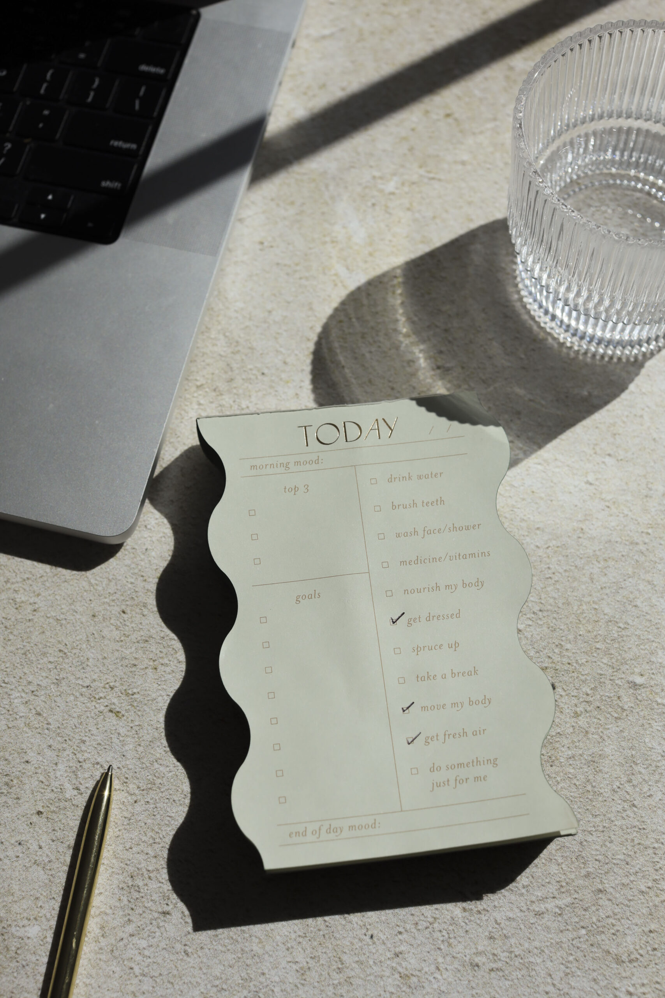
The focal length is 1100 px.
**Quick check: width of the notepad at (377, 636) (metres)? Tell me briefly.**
I'd put it at 0.10 metres.

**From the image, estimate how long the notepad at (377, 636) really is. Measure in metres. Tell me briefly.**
I make the notepad at (377, 636) about 0.15 metres.

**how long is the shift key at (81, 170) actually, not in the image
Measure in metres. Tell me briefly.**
It's 0.04 metres long.

